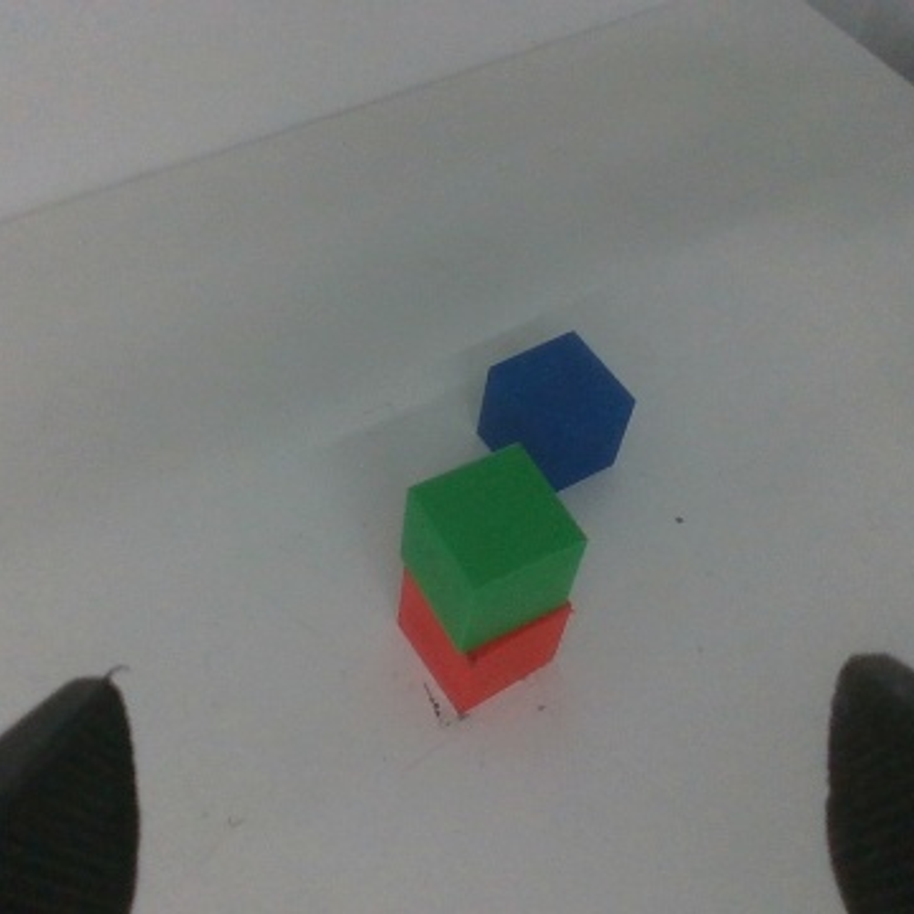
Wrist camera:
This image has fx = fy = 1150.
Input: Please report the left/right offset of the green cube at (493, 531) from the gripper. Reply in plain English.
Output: Roughly 14 mm to the right for the green cube at (493, 531).
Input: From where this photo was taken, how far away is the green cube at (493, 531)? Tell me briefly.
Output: Roughly 416 mm.
